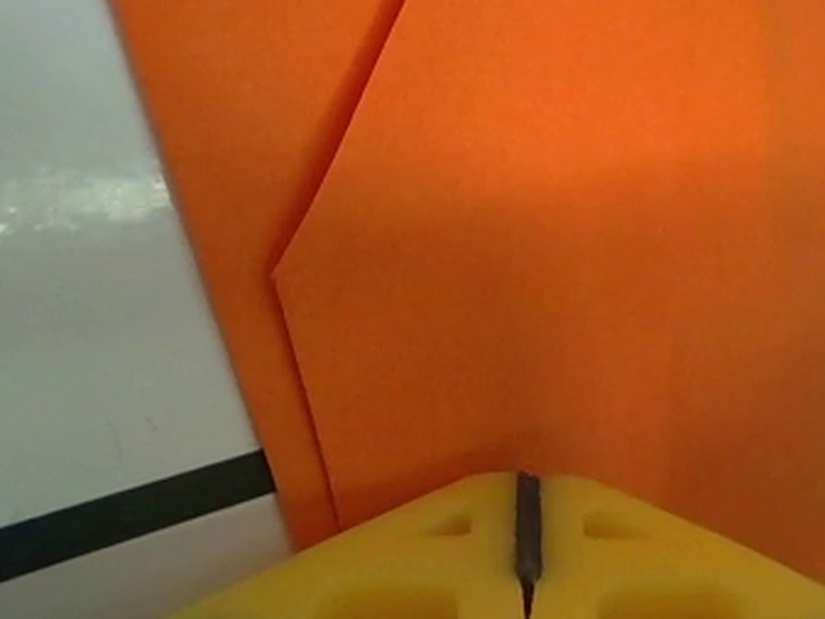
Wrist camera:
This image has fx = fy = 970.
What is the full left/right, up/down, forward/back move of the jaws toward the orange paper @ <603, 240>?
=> right 0.8 centimetres, up 2.0 centimetres, forward 2.1 centimetres
